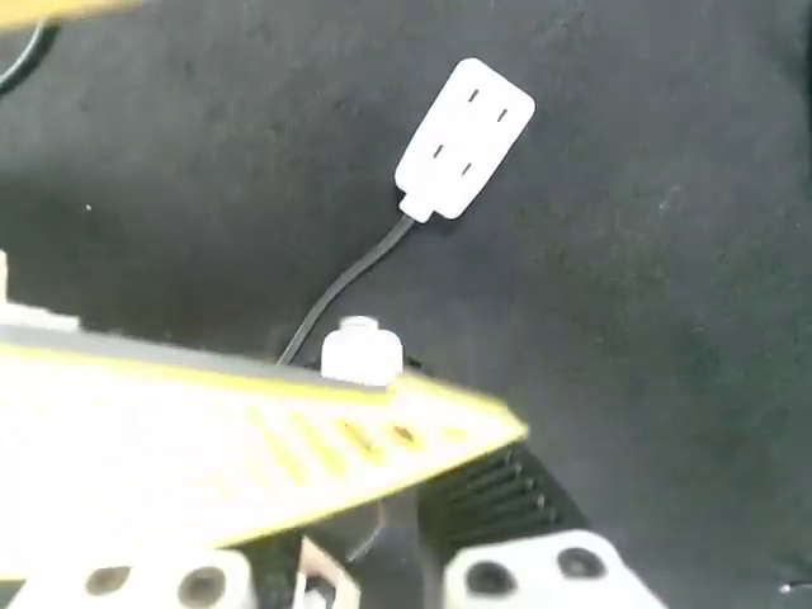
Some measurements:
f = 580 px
Operator: To pick up the white outlet socket at x=463, y=138, how wide is it across? No need to be exact.
Robot: 3 cm
Operator: Estimate how far from the lens the white outlet socket at x=463, y=138 is. No need to be exact.
Robot: 22 cm
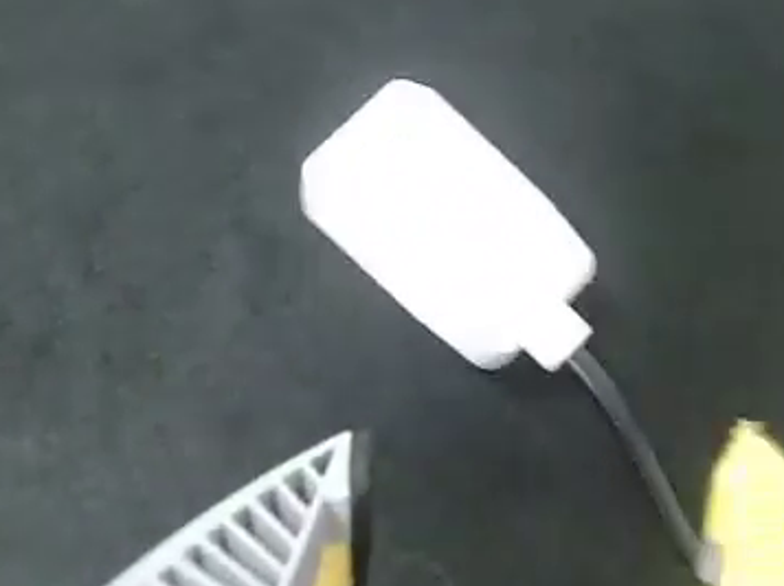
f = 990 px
Operator: Estimate how far from the lens the white outlet socket at x=449, y=255 is. No need to be exact.
Robot: 18 cm
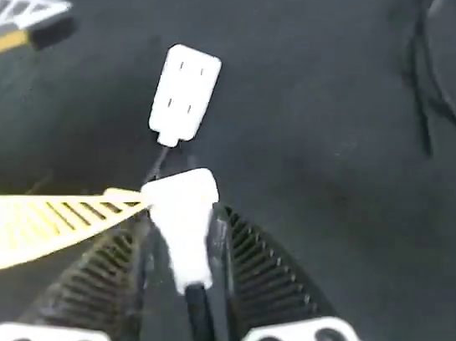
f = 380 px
Operator: Estimate how far from the lens the white two-prong plug at x=182, y=201 is. No need to be exact.
Robot: 13 cm
